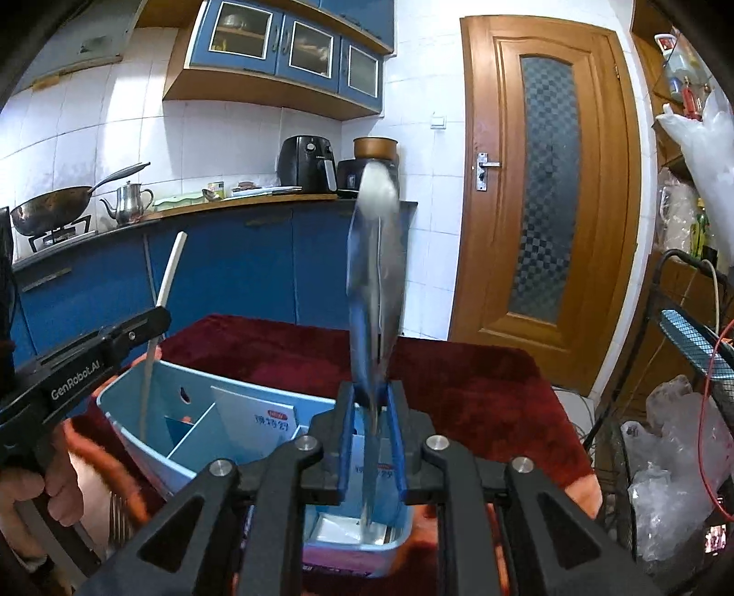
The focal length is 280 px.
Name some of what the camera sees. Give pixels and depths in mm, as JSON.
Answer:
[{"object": "spoon", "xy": [376, 284], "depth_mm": 96}]

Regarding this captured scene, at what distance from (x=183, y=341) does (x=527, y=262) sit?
1.260 meters

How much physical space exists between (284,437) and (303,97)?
1.399 meters

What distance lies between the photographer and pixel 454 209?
126.6 centimetres

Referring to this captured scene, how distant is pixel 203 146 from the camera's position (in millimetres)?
882

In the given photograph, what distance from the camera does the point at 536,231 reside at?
101.8cm

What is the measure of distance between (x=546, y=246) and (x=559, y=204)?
0.660 feet

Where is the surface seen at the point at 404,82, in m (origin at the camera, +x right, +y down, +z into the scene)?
(0.202, -1.288, 1.119)

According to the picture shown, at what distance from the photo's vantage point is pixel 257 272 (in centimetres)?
79.0

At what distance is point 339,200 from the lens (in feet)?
3.118

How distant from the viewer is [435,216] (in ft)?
4.393

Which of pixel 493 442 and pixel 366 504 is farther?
pixel 493 442

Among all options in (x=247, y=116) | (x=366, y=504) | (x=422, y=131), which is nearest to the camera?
(x=366, y=504)

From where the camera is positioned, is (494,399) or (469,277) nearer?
(494,399)

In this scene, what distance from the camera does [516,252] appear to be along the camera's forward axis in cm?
109.6

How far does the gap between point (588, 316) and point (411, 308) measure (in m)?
0.975

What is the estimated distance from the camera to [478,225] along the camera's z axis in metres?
1.138

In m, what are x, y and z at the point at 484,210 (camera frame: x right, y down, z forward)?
(0.514, -0.478, 1.097)
